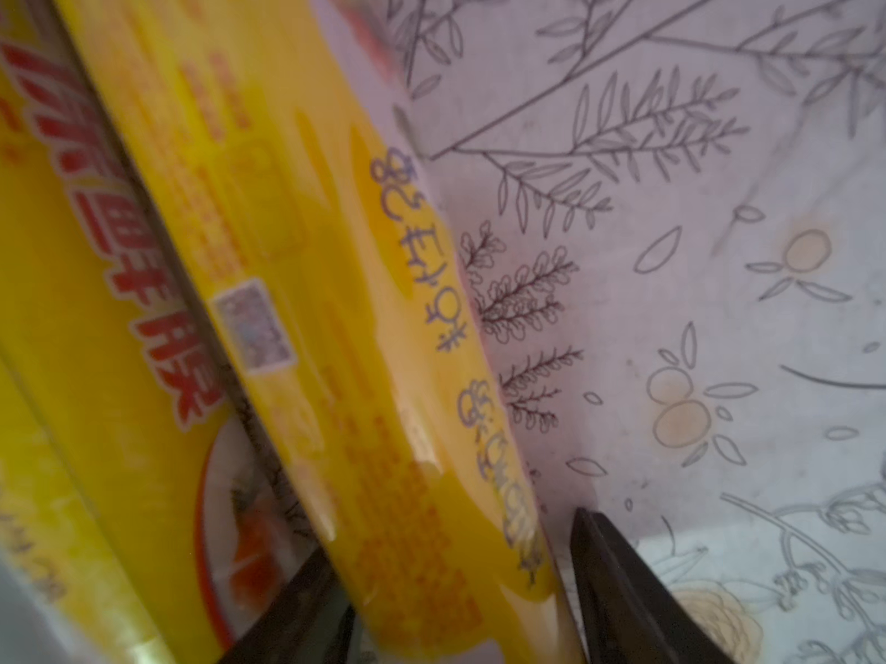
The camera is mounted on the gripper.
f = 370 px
| the yellow plastic wrap roll located at (100,462) sideways distance from gripper | left 6.6 cm |
| wrist-cam vertical offset from the gripper axis to the yellow plastic wrap roll located at (100,462) | up 3.8 cm |
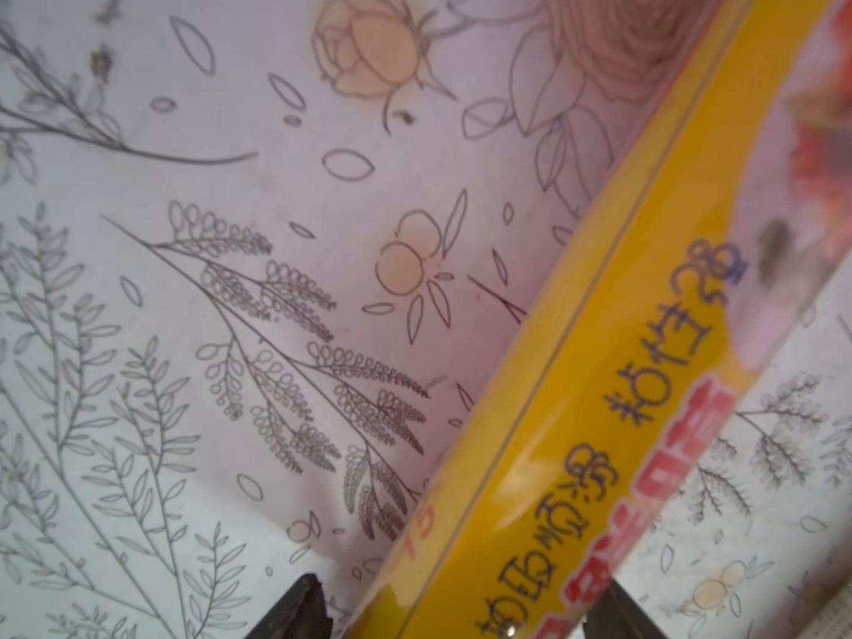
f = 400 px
| the outermost yellow roll sideways distance from gripper | left 0.3 cm |
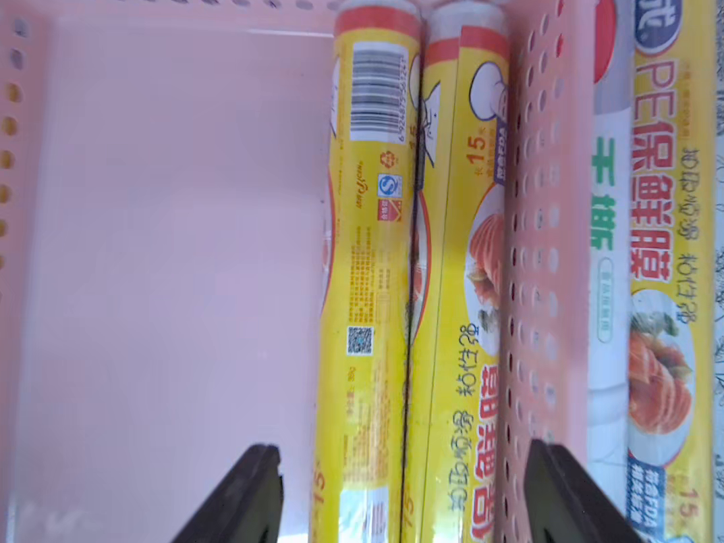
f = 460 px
| the pink basket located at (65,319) sideways distance from gripper | left 16.3 cm |
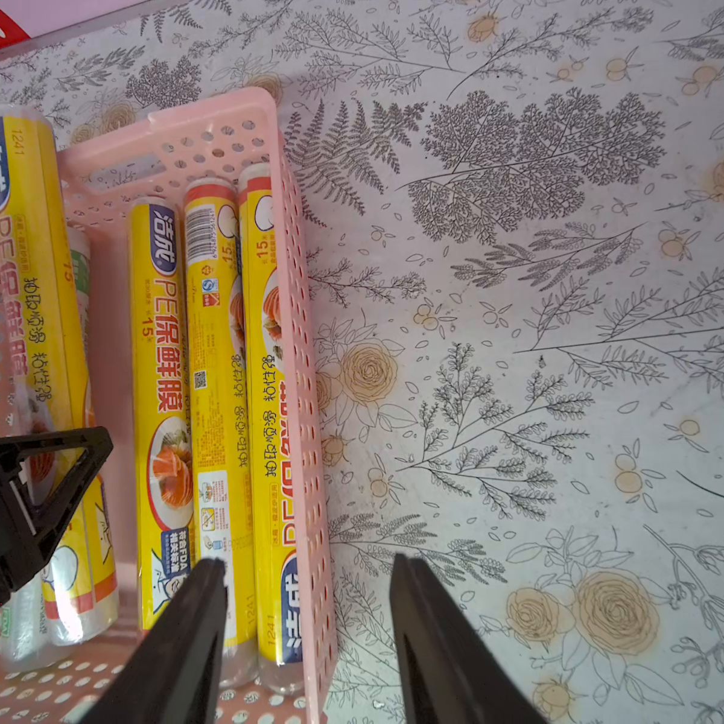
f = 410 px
| the pink basket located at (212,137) sideways distance from gripper | left 6.1 cm |
